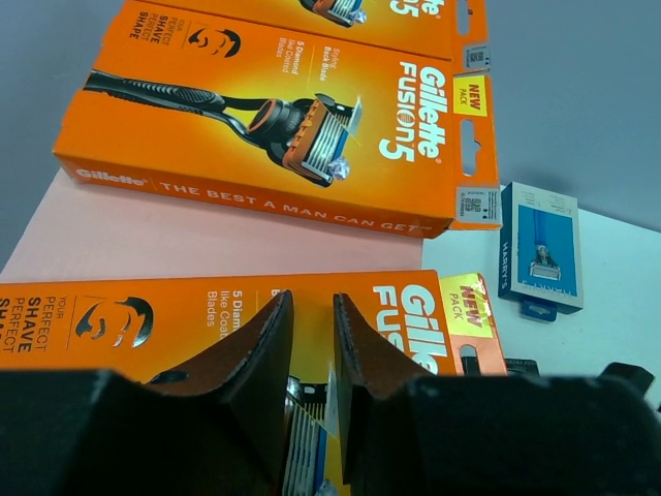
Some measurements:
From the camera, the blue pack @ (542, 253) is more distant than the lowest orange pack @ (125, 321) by 459 millimetres.
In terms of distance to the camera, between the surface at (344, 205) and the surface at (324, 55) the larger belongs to the surface at (324, 55).
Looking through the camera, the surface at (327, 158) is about 182 millimetres away.
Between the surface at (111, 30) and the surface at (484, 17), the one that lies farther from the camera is the surface at (484, 17).
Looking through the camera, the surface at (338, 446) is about 137 millimetres away.
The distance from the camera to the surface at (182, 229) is 188 millimetres.
